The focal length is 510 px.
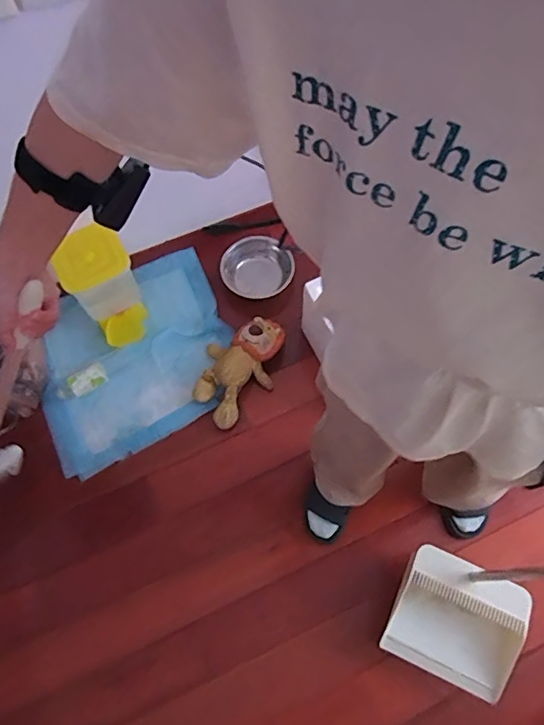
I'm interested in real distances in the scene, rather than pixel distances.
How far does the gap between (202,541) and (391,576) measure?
0.470 meters

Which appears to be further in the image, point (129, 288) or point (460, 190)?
point (129, 288)

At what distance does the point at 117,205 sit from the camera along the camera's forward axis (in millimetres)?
475

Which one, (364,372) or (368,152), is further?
(364,372)

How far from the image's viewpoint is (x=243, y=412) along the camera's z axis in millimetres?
1360

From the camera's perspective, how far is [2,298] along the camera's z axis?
0.490 meters

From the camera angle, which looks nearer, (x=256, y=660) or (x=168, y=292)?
(x=256, y=660)

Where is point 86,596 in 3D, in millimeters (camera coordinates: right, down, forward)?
(-440, 556, 1212)

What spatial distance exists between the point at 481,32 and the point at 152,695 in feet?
4.353

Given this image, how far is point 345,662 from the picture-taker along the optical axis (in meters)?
1.177

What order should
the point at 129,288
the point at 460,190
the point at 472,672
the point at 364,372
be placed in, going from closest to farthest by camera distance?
the point at 460,190 → the point at 364,372 → the point at 472,672 → the point at 129,288

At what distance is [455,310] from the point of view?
27.5 centimetres

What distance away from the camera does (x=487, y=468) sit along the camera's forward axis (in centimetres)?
54.6

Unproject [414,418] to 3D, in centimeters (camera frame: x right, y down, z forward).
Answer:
(13.3, 5.2, 47.7)

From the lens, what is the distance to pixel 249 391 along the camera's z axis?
1.373 meters

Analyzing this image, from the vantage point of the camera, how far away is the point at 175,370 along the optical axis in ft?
4.646

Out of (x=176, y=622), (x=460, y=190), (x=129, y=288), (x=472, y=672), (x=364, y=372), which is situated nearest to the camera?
(x=460, y=190)

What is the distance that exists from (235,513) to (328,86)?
1.174 m

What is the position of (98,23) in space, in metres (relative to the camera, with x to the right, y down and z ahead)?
(-0.099, -0.194, 0.282)

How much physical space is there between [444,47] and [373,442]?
54.5 centimetres

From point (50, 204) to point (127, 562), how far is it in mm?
1040

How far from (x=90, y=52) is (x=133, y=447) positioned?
1136 mm

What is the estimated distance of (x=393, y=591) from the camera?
1.239 m
